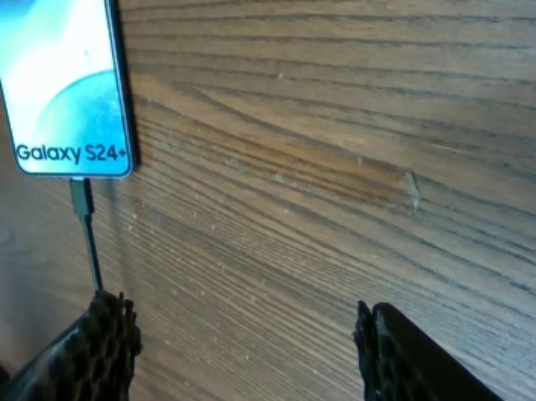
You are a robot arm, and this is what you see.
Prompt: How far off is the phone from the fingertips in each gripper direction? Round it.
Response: 4 inches left, 1 inch up, 7 inches forward

